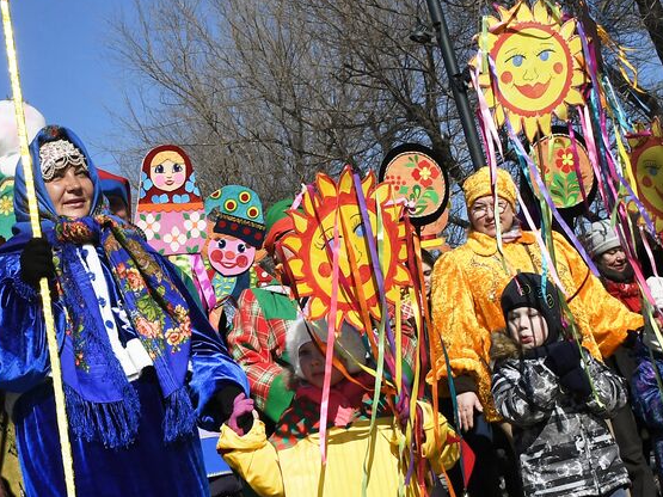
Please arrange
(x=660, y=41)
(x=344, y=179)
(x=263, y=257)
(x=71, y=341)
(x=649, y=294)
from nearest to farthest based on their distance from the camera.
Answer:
(x=71, y=341), (x=344, y=179), (x=649, y=294), (x=263, y=257), (x=660, y=41)

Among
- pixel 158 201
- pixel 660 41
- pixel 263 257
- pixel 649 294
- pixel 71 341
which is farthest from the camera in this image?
pixel 660 41

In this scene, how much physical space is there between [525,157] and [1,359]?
9.12 feet

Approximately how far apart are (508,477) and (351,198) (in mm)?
2650

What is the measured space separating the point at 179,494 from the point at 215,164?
1858 cm

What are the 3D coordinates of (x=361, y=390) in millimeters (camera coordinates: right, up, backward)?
(93, -462, -4185)

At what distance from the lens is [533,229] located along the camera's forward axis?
5.11m

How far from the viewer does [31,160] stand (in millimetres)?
3682

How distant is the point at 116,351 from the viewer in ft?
11.8

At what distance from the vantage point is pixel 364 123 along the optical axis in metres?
18.5

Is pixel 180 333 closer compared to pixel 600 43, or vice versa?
pixel 180 333

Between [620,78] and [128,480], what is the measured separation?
631cm

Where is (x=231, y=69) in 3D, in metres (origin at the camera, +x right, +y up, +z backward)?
(-1.72, 3.05, -21.64)

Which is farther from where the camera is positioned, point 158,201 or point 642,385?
point 158,201

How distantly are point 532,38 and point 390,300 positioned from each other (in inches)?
82.6

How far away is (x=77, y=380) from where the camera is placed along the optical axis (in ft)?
11.7

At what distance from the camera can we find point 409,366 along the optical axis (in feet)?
13.7

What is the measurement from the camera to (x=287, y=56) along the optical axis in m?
20.7

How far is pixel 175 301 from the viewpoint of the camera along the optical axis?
3774mm

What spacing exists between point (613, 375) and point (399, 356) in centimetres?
110

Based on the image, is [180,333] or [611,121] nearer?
[180,333]

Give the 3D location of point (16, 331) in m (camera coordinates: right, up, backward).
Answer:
(-0.90, -0.24, -3.53)

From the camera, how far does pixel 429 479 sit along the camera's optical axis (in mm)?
4153
